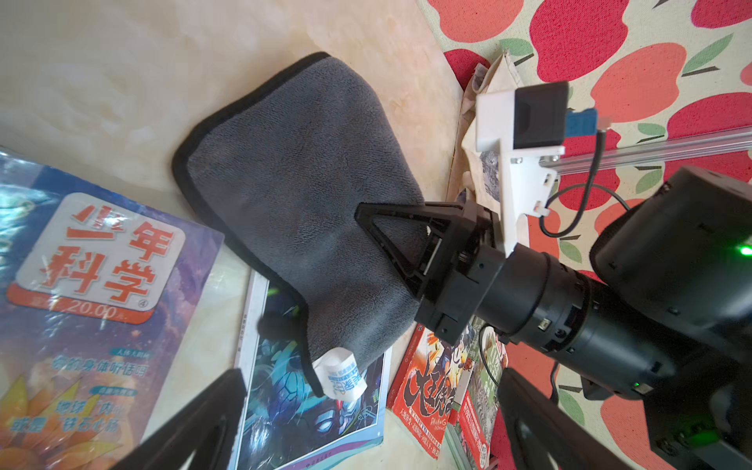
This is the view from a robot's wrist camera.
Depth-wise, along the approach, the grey cloth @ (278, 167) lies in front of the fingers by 133 millimeters.
The planar move that aligns the end effector with the book @ (105, 265) is 138 millimeters left and 12 millimeters up.
Only counting the approach direction, the book @ (105, 265) is forward of the fingertip plane by 51 millimeters.
To point right at the grey cloth, I need to shift 70 millimeters left and 39 millimeters up.
